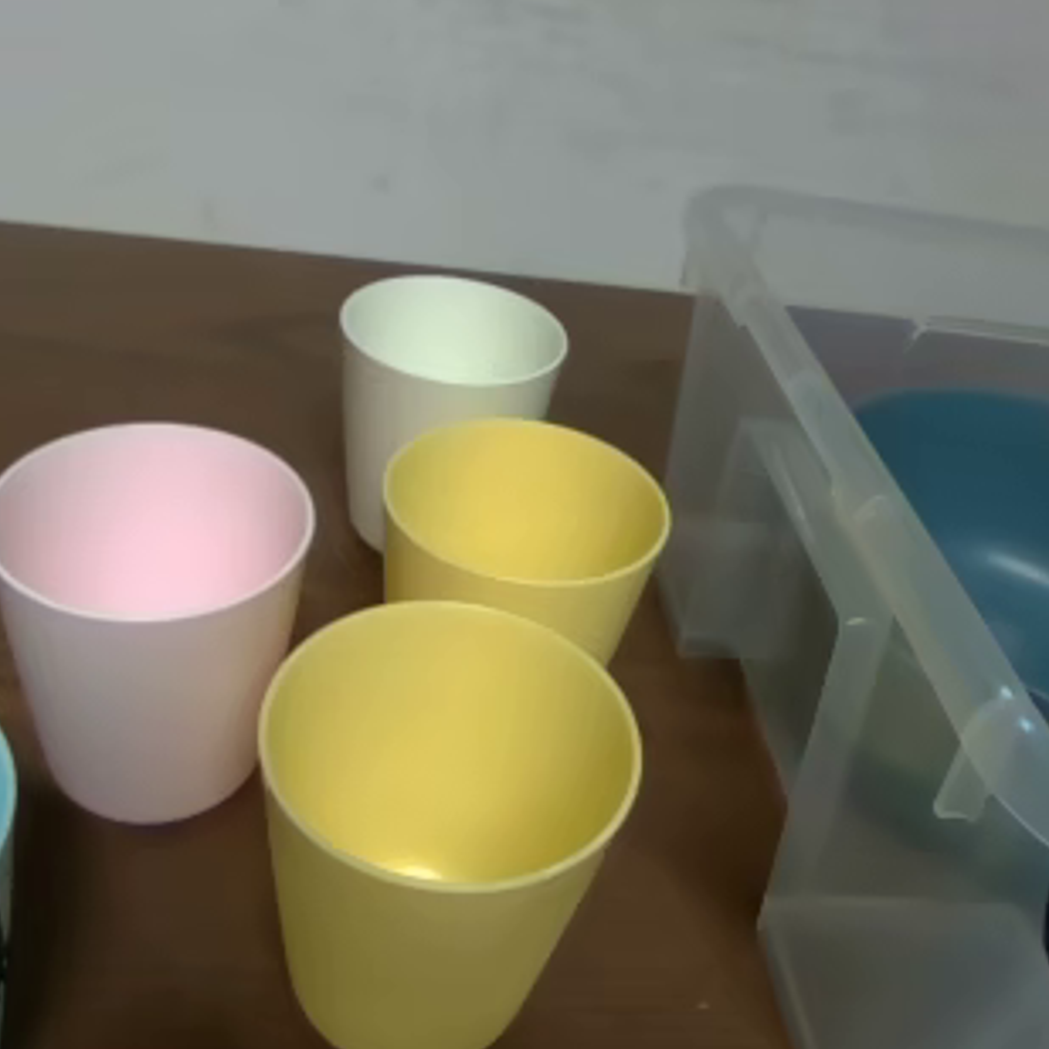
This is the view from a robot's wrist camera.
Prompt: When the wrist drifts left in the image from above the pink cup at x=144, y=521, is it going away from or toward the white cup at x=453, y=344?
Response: Away from

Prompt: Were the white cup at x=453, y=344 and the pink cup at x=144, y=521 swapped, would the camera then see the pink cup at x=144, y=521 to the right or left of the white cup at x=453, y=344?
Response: Right

